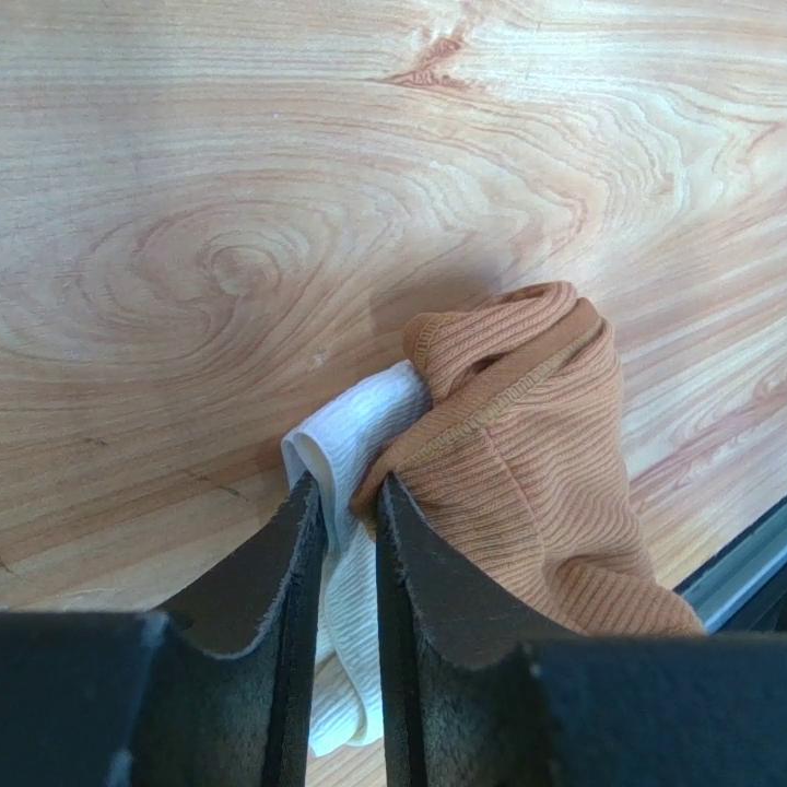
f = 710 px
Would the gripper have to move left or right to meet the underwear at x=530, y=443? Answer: Right.
